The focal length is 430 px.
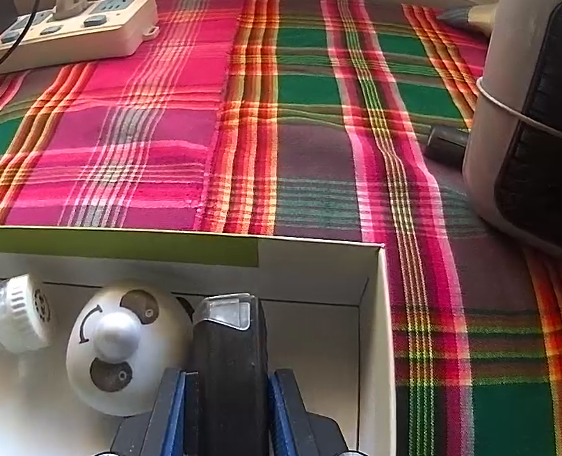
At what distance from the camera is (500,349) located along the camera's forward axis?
14.2cm

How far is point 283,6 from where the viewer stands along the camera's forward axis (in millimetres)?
342

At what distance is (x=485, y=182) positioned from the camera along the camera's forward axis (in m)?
0.160

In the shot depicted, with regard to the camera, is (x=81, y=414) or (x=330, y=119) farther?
(x=330, y=119)

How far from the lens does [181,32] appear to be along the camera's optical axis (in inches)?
12.15

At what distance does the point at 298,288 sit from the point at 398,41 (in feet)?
0.808

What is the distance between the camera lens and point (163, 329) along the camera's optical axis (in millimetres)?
124

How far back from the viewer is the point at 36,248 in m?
0.135

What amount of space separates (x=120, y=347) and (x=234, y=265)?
44 millimetres

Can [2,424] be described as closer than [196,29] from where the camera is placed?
Yes

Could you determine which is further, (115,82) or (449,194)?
(115,82)

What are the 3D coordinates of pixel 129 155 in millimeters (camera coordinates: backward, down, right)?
(-207, -38, -76)

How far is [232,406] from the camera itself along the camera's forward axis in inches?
3.98

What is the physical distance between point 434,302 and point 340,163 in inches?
3.18

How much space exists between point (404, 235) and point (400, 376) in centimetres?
6.2

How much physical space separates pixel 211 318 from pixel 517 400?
11.3 cm

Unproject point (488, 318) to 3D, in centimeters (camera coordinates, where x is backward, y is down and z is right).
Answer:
(-15.0, 3.3, 8.2)

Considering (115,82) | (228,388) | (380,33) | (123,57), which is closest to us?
(228,388)

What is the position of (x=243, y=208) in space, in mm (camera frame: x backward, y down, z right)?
(-183, -9, -16)

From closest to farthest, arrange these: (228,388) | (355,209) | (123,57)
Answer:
1. (228,388)
2. (355,209)
3. (123,57)

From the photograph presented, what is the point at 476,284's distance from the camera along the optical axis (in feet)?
0.526

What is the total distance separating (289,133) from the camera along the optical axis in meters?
0.216

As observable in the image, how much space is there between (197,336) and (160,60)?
0.228m
